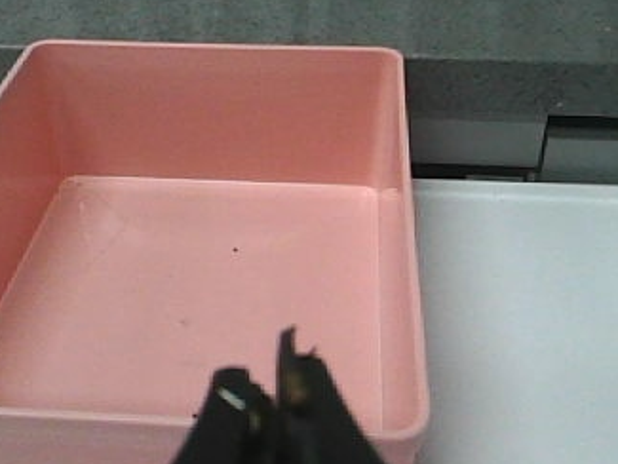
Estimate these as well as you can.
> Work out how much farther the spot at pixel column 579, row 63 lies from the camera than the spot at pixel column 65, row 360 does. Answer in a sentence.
From the viewpoint, the spot at pixel column 579, row 63 is farther than the spot at pixel column 65, row 360 by approximately 10.1 cm.
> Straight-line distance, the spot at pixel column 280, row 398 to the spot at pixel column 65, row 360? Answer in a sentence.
The Euclidean distance from the spot at pixel column 280, row 398 to the spot at pixel column 65, row 360 measures 41.7 cm.
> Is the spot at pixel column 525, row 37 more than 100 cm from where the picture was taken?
No.
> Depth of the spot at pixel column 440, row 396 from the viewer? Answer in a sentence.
The spot at pixel column 440, row 396 appears at a camera distance of 49.3 cm.
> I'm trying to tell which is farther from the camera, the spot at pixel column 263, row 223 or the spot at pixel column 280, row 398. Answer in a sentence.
Out of the spot at pixel column 263, row 223 and the spot at pixel column 280, row 398, the one further from the camera is the spot at pixel column 263, row 223.
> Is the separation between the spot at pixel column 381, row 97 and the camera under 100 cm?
Yes.
